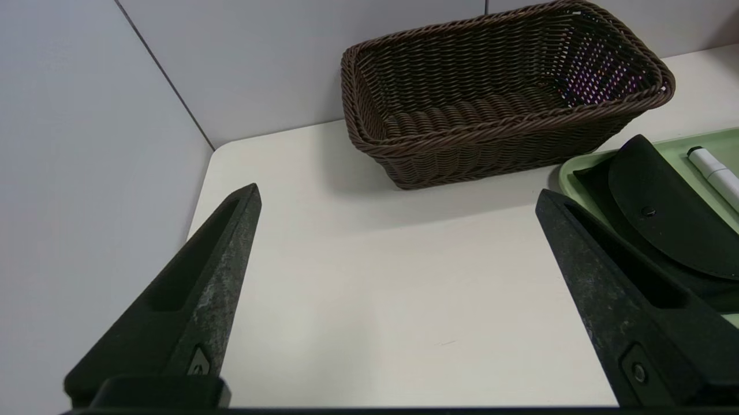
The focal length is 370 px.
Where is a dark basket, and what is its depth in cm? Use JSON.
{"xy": [486, 95], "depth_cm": 49.6}
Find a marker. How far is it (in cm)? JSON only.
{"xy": [719, 176], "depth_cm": 35.1}
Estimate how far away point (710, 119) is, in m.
0.415
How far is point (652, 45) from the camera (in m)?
0.484
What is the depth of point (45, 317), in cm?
26.9
